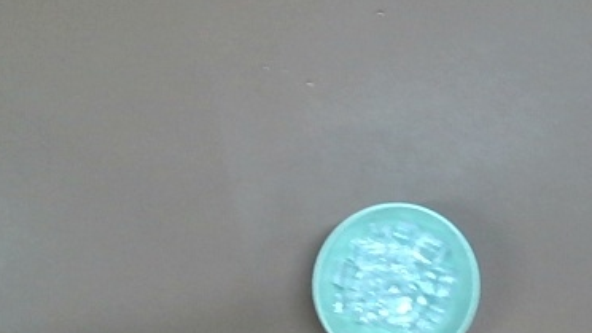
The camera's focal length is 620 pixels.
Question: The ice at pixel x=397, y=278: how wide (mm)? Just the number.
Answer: 95

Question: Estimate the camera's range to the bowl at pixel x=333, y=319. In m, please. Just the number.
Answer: 0.520

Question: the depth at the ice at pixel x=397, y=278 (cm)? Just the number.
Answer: 53.1

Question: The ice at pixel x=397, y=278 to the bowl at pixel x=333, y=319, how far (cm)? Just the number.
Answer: 6.5

